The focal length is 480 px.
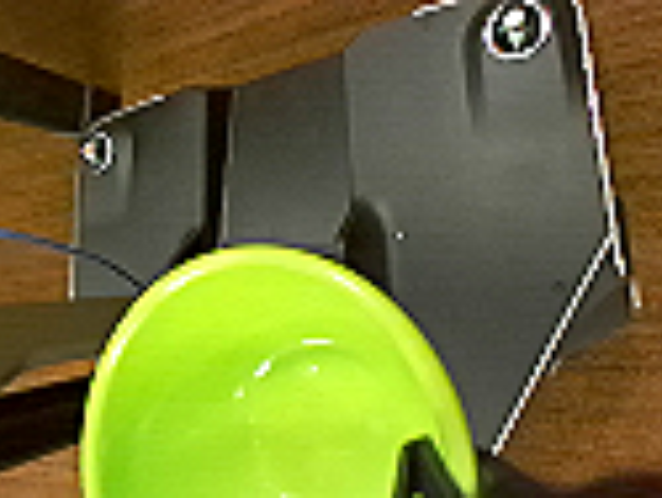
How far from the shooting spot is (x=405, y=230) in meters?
0.44

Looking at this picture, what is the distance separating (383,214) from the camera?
0.46 meters

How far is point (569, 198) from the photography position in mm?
381

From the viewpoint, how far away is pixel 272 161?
22.81 inches

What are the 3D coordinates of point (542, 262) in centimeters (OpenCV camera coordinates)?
(17.5, 1.1, 38.1)

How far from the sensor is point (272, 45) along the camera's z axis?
80.6 cm

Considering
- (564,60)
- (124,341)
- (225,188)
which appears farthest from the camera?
(225,188)

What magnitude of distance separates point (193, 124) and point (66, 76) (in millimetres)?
601

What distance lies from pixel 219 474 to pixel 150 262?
478 millimetres

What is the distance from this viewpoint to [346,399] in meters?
0.17

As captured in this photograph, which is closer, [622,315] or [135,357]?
[135,357]

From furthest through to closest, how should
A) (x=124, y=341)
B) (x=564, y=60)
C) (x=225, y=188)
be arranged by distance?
1. (x=225, y=188)
2. (x=564, y=60)
3. (x=124, y=341)

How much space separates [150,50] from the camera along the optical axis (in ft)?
3.11

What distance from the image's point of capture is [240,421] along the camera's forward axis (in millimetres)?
172

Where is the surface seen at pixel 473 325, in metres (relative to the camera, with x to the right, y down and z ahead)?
(0.122, 0.066, 0.400)

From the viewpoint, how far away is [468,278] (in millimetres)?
409

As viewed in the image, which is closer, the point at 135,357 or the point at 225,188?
the point at 135,357

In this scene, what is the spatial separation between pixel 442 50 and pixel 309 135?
178mm

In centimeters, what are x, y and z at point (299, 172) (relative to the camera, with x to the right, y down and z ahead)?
(-3.5, -8.9, 55.5)

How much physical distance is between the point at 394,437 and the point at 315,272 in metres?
0.06

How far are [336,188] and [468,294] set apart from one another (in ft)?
0.63

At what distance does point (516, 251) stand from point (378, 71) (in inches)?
9.03
